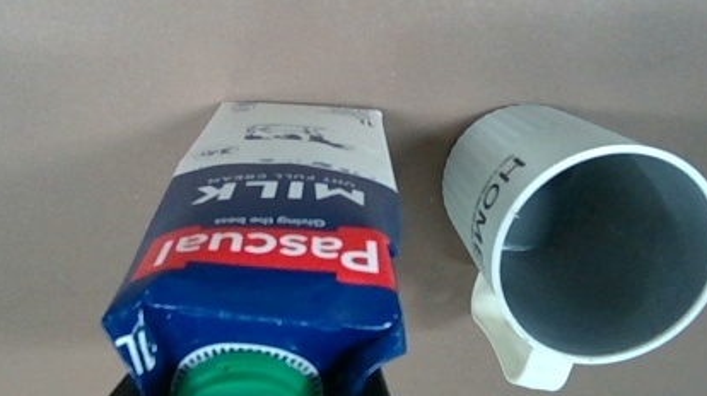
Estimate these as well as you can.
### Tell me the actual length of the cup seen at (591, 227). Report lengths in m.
0.113 m

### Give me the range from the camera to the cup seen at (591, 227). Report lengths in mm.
304 mm

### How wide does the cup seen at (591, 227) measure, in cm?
7.9 cm

